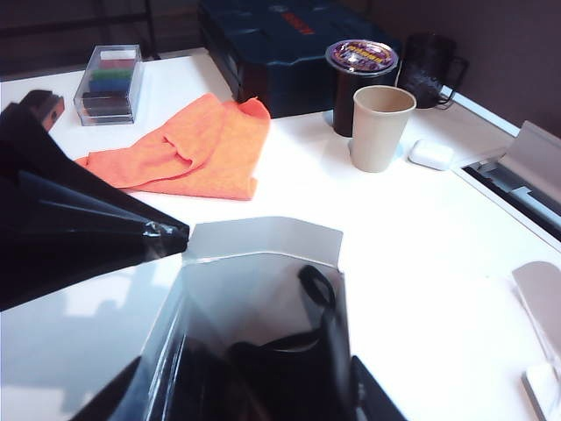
The surface at (242, 303) has a depth from the camera of 0.203 meters.
Between the surface at (300, 224) and the surface at (122, 378), the nearer to the camera turns out to be the surface at (122, 378).
The surface at (300, 224) lies at a distance from the surface at (242, 303) of about 0.056 meters.
From the lens, the surface at (237, 146) is about 0.551 meters away.
